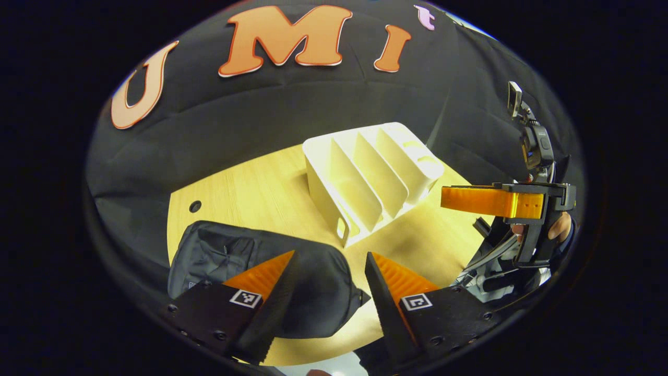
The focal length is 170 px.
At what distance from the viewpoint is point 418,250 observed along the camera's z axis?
0.405 metres

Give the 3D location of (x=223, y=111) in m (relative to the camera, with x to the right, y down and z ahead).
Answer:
(-0.347, -0.289, 0.389)

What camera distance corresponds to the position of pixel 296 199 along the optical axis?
519 mm

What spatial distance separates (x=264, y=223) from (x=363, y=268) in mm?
315

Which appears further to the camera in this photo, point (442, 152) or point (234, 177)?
point (442, 152)

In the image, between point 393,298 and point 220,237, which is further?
point 220,237

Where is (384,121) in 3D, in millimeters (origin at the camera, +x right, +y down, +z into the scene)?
(291, -447, 832)

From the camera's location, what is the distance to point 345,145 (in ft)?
1.548

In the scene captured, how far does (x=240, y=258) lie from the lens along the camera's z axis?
33.2cm

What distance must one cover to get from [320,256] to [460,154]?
4.061ft

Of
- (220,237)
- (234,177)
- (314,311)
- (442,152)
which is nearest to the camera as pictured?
(314,311)

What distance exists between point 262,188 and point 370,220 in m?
0.380

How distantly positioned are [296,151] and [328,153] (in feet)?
0.880

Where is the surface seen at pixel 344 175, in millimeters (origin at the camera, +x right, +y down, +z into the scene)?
(32, -49, 439)

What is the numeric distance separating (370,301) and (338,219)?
0.834 ft

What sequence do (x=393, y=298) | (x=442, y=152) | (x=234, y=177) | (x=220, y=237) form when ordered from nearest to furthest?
(x=393, y=298) < (x=220, y=237) < (x=234, y=177) < (x=442, y=152)

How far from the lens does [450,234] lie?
1.424 ft

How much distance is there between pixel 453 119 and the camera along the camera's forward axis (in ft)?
2.791

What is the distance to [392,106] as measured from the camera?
0.747 metres

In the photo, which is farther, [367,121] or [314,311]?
[367,121]

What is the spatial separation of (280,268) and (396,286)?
83 mm

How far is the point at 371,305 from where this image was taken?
0.311 metres

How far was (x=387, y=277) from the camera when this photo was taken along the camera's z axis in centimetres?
9.5
